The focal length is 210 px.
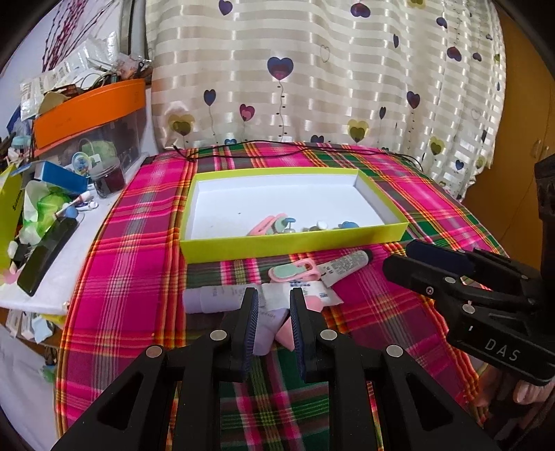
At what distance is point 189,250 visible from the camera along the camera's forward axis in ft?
0.682

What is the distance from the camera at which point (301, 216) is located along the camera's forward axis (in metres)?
0.290

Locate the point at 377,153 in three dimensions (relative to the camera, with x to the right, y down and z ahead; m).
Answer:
(0.309, -0.257, 0.560)

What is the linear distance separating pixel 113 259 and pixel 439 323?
0.397 meters

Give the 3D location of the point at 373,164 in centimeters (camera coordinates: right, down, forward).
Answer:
(25.0, -18.7, 48.3)

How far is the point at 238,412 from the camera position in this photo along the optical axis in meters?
0.120

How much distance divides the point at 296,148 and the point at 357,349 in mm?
511

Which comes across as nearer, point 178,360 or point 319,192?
point 178,360

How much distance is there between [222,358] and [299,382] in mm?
103

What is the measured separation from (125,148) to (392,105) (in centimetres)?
79.1

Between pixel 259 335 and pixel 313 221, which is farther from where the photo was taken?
pixel 313 221

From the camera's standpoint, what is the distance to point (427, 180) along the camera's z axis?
45.8cm

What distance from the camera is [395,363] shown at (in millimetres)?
59

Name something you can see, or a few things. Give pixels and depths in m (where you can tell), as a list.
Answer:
- lavender packet (269,326): 0.158 m
- black cable (277,156)
- black slab (45,257)
- yellow-green box (295,245): 0.232 m
- orange-lidded bin (90,108)
- white sachet (305,291)

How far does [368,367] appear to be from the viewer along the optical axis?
6.4cm

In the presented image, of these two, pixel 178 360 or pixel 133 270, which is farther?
pixel 133 270

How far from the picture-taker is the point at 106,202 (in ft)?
1.003

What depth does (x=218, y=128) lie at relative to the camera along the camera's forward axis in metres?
0.508
